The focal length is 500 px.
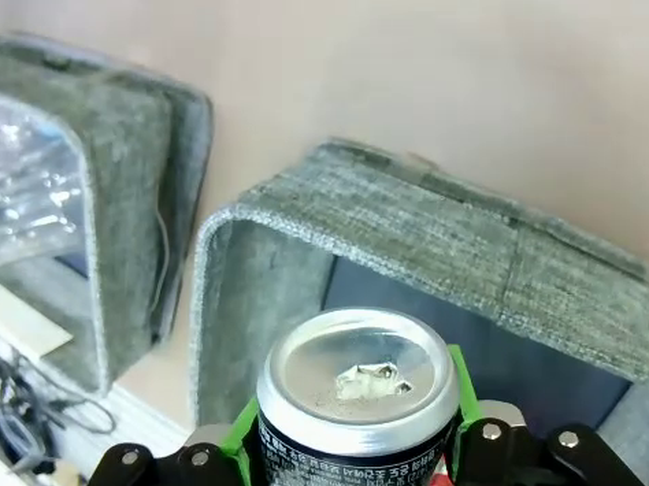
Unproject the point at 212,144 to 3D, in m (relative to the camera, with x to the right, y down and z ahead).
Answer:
(-0.076, -0.067, 0.331)

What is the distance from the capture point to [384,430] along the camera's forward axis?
4.15 inches

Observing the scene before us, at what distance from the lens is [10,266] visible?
443 mm

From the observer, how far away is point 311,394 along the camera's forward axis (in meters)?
0.115

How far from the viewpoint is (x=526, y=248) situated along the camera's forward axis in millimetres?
228

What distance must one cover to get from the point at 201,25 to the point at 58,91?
4.06 inches

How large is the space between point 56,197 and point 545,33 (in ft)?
1.300

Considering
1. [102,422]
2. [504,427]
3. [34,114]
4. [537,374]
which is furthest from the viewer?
[102,422]

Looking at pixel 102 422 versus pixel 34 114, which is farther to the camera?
pixel 102 422

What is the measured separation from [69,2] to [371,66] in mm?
264

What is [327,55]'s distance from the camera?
283 millimetres

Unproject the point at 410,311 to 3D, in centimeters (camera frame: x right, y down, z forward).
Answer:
(5.3, 4.3, 30.7)

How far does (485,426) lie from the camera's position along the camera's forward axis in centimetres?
10.5

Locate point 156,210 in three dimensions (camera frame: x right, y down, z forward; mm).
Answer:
(-107, -22, 307)

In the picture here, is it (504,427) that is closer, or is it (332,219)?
(504,427)

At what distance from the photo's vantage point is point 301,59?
289 mm

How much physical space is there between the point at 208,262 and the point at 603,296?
0.185 meters

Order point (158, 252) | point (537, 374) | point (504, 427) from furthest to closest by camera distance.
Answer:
point (158, 252) → point (537, 374) → point (504, 427)

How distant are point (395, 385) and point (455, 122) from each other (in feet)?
0.628

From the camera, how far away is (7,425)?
822mm

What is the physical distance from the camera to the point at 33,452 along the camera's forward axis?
82.6cm

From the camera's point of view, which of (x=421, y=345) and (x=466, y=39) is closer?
(x=421, y=345)

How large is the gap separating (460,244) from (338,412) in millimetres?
122
